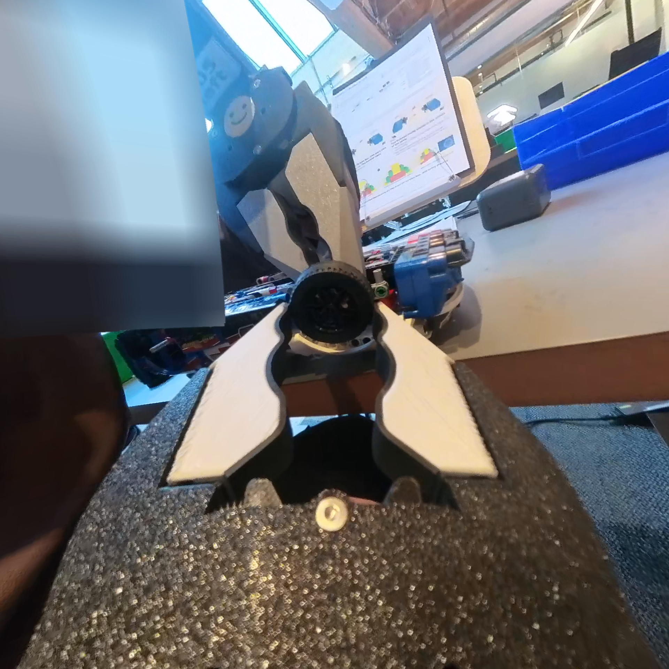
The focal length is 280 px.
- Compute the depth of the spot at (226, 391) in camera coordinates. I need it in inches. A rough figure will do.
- 3 inches
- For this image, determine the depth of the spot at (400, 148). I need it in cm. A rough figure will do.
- 64 centimeters
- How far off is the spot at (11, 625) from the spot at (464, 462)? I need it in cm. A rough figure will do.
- 21 centimeters
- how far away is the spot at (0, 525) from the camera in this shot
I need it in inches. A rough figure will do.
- 6 inches
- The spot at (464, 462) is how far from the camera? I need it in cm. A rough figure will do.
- 6 centimeters
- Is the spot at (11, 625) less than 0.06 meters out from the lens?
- no
